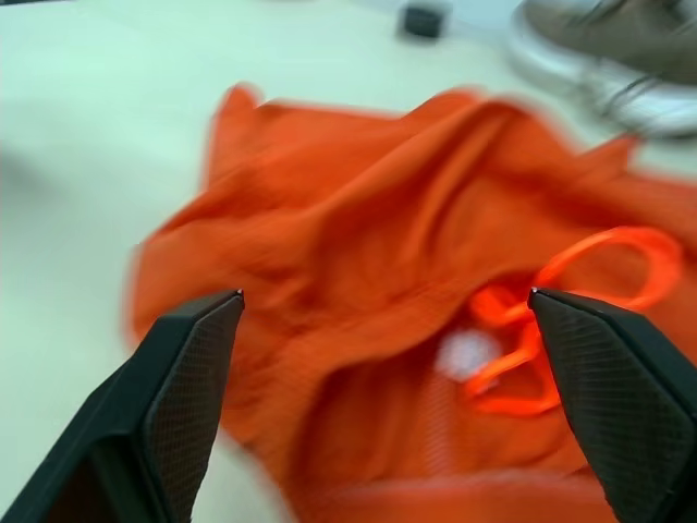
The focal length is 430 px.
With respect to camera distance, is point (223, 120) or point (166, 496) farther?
point (223, 120)

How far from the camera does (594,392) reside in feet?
0.256

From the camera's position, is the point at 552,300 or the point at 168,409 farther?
the point at 552,300

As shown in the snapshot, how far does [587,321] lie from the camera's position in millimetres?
81

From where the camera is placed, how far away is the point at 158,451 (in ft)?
0.200

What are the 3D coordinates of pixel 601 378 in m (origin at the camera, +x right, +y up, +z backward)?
(0.046, -0.021, -0.076)

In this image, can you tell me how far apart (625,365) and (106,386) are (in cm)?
8.1

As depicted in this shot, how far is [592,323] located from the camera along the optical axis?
0.079 meters

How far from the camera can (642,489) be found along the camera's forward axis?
0.214 feet

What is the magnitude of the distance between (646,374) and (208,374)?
0.072 meters

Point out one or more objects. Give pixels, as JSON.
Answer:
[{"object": "shorts", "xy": [382, 326]}]

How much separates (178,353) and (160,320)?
0.010m

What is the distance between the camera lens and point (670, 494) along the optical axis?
0.197 feet

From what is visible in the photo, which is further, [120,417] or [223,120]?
[223,120]

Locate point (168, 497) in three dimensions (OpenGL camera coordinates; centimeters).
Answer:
(-2.6, -3.5, -6.3)

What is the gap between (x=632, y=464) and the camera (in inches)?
2.65

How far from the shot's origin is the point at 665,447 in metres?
0.061
